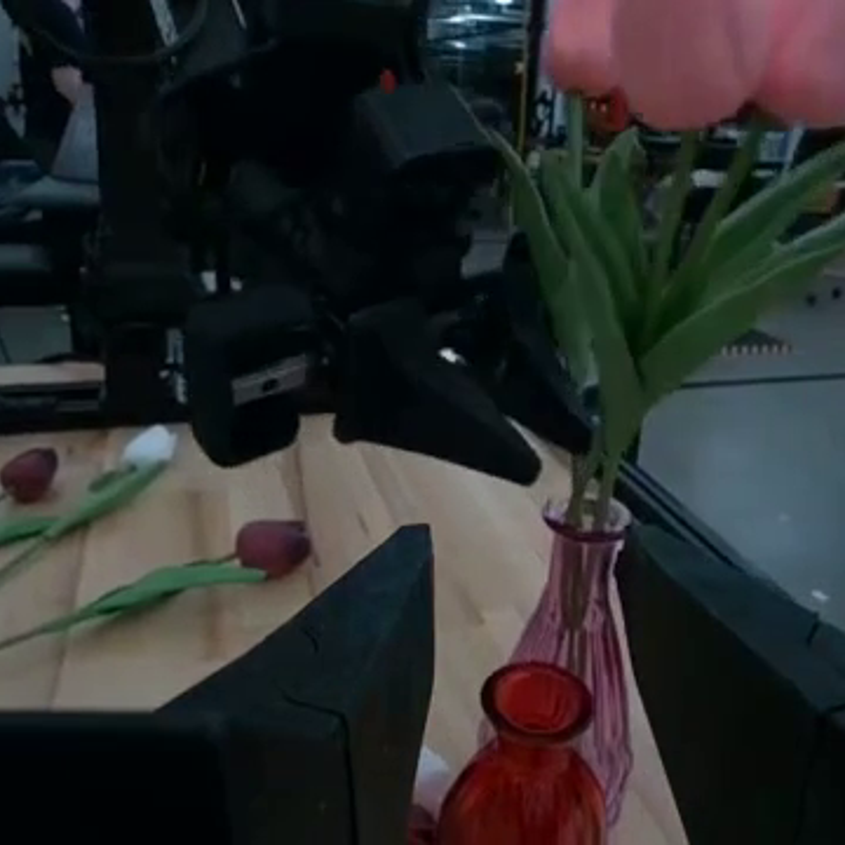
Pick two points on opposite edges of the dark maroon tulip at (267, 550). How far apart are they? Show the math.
True size ≈ 4.6 cm
Edges: (235, 550), (311, 550)
Size in pixels = 311 - 235 = 76 px
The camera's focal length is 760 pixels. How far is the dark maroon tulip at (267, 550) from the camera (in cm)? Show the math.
Depth = focal length × true size / size in pixels = 760 × 4.6 / 76 = 46.0 cm
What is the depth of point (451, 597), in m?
0.467
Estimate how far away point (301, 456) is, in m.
0.631
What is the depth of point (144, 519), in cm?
52.4
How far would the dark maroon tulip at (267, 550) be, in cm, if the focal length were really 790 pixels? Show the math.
Depth = focal length × true size / size in pixels = 790 × 4.6 / 76 = 47.8 cm
